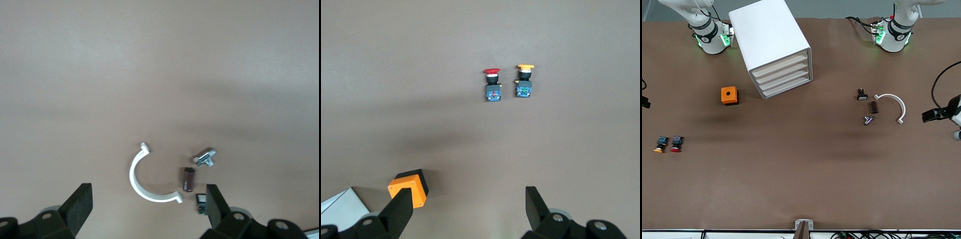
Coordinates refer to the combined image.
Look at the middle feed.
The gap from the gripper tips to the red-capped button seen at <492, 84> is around 341 mm.
